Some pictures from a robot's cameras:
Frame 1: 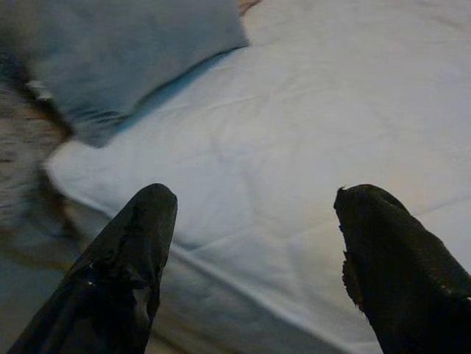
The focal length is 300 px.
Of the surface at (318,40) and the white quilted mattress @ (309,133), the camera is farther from the surface at (318,40).
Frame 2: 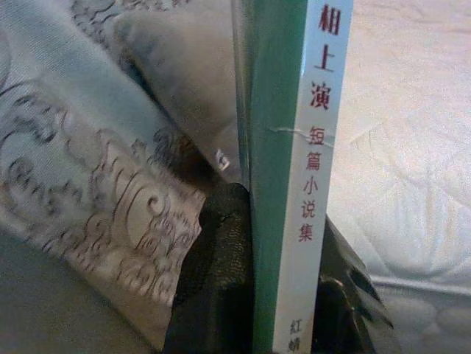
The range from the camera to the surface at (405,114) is 49 cm.
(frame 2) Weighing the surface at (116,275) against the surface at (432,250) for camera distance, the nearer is the surface at (116,275).
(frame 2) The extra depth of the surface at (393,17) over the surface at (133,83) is 57 cm.
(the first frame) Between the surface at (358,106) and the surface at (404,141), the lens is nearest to the surface at (404,141).
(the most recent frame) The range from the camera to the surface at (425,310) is 36 cm.
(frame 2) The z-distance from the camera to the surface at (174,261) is 28 cm.
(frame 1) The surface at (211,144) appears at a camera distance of 38 cm.
